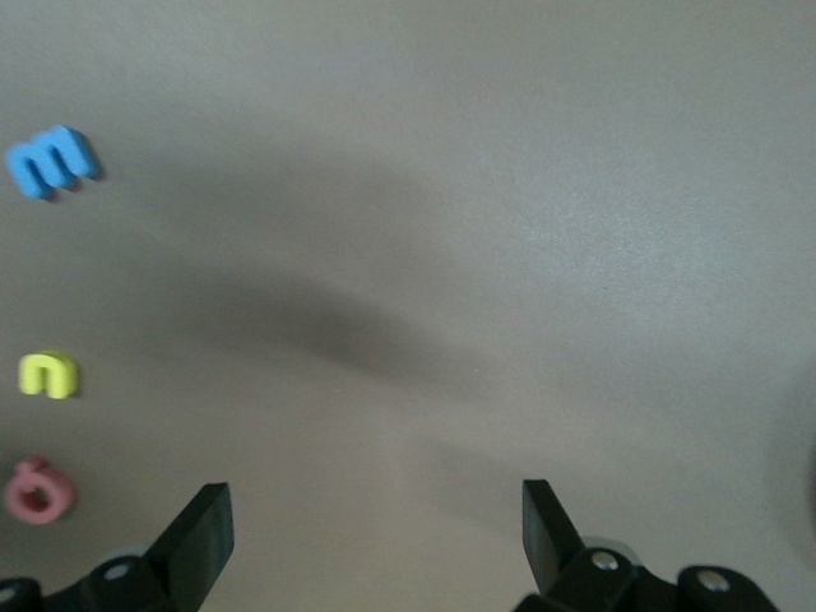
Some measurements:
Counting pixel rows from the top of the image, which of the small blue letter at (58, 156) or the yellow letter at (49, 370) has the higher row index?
The yellow letter.
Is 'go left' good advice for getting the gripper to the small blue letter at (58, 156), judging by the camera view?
Yes.
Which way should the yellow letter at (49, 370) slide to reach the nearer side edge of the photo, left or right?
Left.
